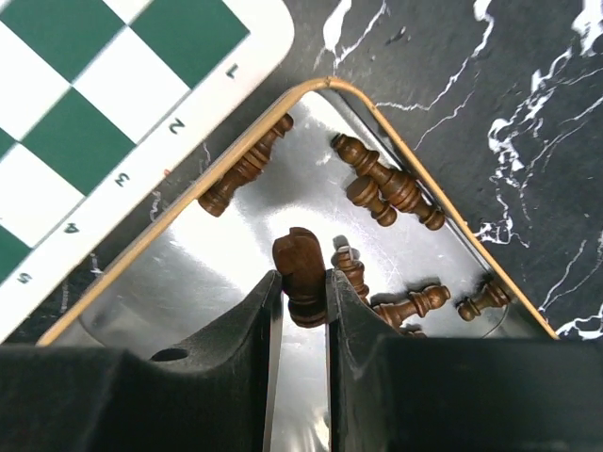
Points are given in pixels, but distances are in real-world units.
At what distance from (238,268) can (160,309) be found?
47 mm

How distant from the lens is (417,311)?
0.219m

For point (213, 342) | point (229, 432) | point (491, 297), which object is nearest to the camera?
point (229, 432)

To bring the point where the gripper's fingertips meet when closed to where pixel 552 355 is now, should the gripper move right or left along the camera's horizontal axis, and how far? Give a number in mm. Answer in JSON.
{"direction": "right", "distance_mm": 20}

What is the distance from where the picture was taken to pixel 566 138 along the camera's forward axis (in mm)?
210

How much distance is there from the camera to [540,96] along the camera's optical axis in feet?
0.662

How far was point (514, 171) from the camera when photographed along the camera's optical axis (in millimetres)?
214

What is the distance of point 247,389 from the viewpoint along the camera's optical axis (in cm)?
7.4

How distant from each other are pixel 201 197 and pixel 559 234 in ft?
0.655

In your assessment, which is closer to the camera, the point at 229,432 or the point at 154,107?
the point at 229,432

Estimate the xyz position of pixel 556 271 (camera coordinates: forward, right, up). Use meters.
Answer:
(0.235, 0.153, -0.027)

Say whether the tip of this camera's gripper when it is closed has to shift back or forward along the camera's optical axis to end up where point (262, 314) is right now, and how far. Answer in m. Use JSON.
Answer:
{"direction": "back", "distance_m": 0.050}

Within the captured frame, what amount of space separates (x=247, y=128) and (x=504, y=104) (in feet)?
0.427

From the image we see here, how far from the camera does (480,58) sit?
0.194 metres

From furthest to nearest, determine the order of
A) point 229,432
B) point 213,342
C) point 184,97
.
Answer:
point 184,97, point 213,342, point 229,432

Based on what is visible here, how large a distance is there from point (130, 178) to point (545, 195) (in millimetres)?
219

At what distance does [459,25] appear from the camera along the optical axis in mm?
189

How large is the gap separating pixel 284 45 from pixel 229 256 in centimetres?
10.6

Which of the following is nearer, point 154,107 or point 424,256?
point 154,107

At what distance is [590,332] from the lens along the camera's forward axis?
251mm

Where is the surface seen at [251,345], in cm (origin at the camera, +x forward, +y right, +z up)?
(8.0, -1.0, -2.3)

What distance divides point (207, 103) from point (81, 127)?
0.192 feet

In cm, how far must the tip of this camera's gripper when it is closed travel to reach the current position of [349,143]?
7.0

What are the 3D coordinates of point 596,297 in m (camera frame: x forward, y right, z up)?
(0.243, 0.185, -0.044)

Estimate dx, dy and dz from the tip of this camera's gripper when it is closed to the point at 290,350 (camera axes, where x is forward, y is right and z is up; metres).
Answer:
(0.086, -0.007, -0.053)

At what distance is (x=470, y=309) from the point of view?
222 mm

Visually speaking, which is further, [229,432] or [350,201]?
[350,201]
